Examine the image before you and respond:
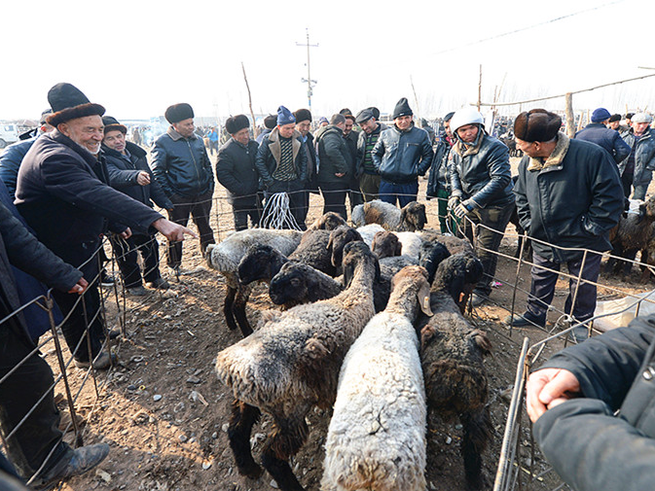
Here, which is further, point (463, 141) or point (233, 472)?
point (463, 141)

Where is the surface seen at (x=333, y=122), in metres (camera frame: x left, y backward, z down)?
(-0.14, -8.36, -2.82)

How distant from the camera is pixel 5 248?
261cm

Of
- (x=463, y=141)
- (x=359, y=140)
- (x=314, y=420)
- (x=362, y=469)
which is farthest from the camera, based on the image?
(x=359, y=140)

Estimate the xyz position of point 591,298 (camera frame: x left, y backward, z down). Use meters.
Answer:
(-3.01, -4.17, 0.61)

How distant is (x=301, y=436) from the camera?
264 centimetres

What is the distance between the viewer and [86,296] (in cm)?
384

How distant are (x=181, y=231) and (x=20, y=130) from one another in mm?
37625

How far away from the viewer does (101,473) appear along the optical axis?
2.87 metres

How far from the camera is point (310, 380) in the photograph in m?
2.69

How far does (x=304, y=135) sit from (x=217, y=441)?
6143 mm

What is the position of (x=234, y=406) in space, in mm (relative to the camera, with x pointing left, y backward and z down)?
(705, -2781, 1218)

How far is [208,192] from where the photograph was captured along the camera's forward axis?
6.77 m

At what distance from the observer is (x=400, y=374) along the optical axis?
7.77ft

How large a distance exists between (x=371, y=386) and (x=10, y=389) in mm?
2418

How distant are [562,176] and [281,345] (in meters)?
3.40

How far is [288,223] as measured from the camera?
22.9 feet

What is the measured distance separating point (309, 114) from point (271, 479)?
7.17 meters

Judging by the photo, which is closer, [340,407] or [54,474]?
[340,407]

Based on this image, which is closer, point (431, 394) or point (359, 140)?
point (431, 394)

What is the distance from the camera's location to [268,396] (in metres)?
2.48

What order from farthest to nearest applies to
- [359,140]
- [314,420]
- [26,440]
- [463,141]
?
1. [359,140]
2. [463,141]
3. [314,420]
4. [26,440]

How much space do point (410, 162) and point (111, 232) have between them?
5.04 meters
